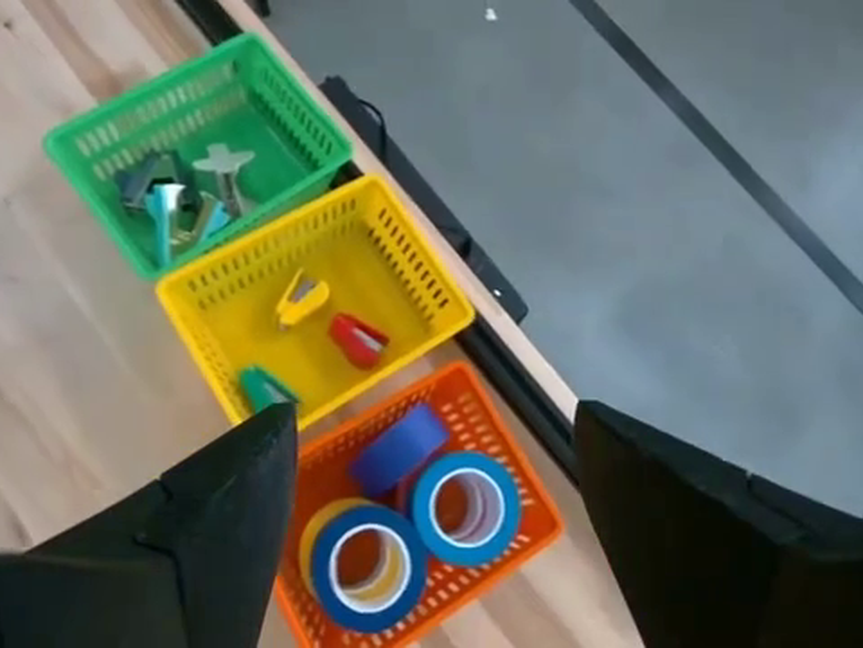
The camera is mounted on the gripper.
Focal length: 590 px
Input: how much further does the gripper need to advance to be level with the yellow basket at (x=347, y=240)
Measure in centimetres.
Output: 30.6
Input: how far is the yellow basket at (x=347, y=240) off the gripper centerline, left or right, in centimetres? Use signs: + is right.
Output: -4.0
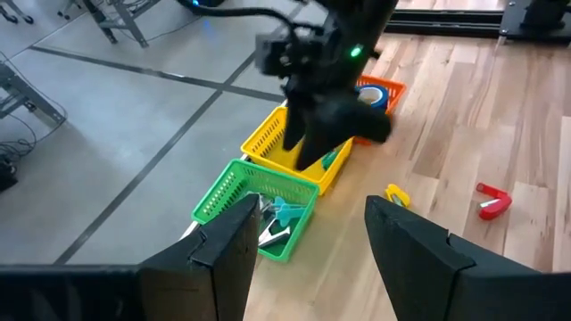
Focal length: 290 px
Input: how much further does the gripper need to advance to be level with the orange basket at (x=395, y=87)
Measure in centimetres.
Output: 40.2
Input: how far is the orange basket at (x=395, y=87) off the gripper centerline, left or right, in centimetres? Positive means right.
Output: 17.0
